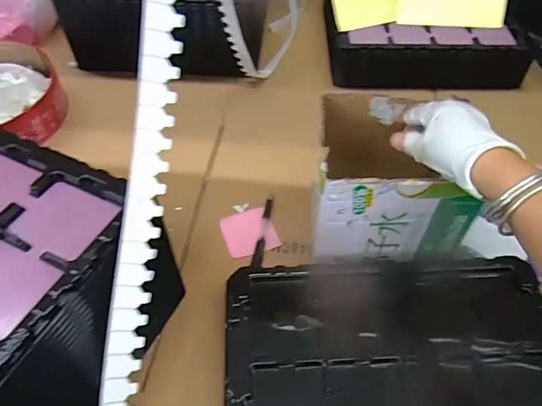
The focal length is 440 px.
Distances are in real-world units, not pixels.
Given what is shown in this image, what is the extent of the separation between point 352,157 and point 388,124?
0.062 m

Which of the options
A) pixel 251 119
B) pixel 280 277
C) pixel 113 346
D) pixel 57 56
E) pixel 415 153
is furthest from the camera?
pixel 57 56

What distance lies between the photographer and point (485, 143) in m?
0.398

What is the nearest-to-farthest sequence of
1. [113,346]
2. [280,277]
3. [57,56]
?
1. [113,346]
2. [280,277]
3. [57,56]

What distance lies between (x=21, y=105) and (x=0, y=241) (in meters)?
0.491

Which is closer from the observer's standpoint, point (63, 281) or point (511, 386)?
point (63, 281)

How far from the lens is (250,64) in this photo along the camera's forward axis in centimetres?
82.5

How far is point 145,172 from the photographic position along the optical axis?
1.267 ft

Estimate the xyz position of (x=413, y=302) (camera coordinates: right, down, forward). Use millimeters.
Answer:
(181, 126, 566)

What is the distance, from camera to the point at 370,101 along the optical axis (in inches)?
21.33

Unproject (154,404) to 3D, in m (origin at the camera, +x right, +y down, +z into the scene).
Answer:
(-0.138, 0.239, 0.527)

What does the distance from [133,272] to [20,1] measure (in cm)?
80.1

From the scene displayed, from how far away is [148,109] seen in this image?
37.3 cm

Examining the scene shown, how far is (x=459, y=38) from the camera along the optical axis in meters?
0.855

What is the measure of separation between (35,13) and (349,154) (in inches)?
30.06

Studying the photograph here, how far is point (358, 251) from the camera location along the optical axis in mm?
555

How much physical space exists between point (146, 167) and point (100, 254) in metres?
0.095

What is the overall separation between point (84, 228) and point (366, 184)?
0.289 m

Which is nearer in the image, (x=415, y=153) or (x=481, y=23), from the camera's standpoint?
(x=481, y=23)

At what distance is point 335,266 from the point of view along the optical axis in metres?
0.563

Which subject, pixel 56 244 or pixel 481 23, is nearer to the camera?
pixel 481 23

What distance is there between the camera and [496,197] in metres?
0.381

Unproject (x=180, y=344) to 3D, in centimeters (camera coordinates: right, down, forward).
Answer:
(-11.8, 18.5, 58.3)
